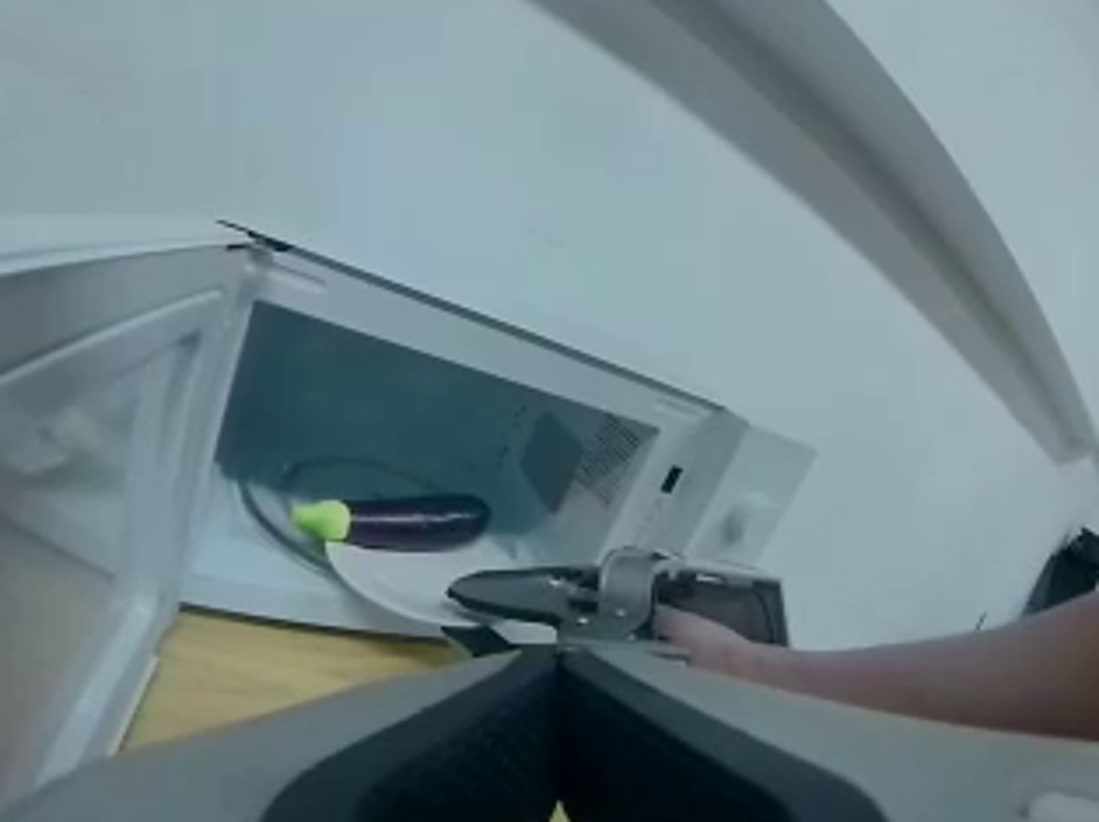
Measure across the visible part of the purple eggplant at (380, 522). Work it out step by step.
Actual span ≈ 15.8 cm
Endpoints: (295, 522), (488, 522)
Span in the image = 488 − 295 = 193 px
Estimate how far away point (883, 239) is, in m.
0.860
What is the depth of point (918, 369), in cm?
102.8
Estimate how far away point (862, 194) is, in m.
0.806
